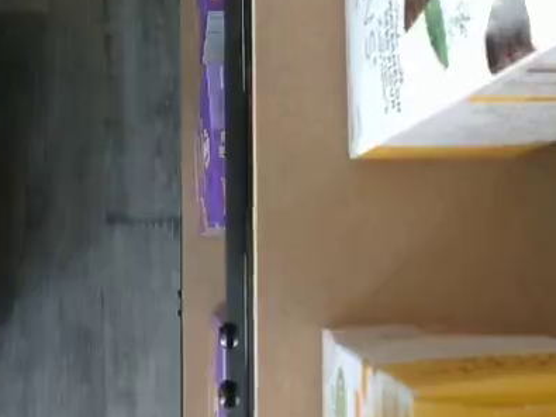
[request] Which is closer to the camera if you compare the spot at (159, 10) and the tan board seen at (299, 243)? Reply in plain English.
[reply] Pretty sure it's the tan board seen at (299, 243).
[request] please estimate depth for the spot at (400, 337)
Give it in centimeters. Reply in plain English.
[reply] Around 22.0 cm.
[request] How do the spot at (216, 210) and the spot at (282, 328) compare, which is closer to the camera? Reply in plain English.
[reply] Looks like the spot at (282, 328).
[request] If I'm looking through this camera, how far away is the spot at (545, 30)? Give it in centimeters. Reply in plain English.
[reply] It's roughly 12.8 cm from the lens.
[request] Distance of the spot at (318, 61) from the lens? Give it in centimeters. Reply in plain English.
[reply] 26.3 cm or so.
